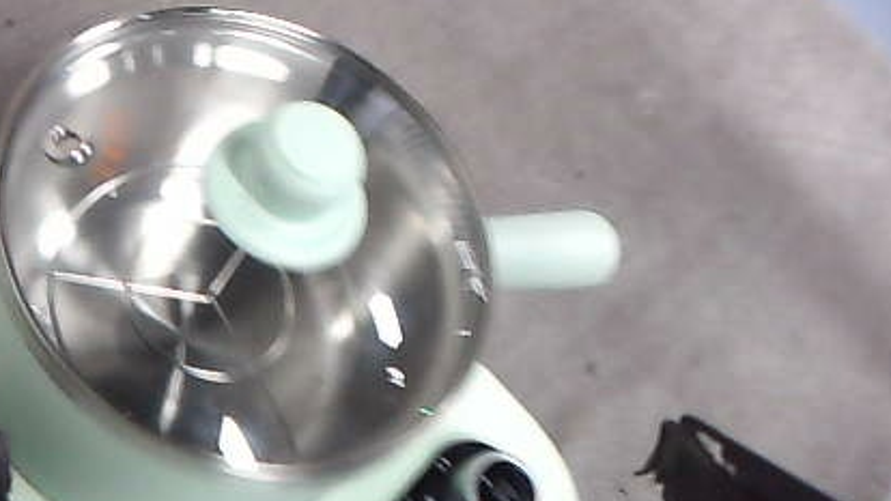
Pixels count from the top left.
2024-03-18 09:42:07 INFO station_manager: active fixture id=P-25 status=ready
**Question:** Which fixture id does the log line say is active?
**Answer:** P-25

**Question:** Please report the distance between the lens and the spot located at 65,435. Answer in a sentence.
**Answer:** The range from the camera to the spot located at 65,435 is 27.0 centimetres.

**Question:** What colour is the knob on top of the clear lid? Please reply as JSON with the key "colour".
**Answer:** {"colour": "mint green"}

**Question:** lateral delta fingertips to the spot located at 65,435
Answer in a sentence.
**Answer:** The side offset from the fingertips to the spot located at 65,435 works out to 7.6 centimetres to the left.

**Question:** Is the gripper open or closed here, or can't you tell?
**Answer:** Can't tell from this view

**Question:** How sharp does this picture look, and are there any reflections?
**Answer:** The picture is rather soft and blurry, with bright reflections on the shiny lid and metal.

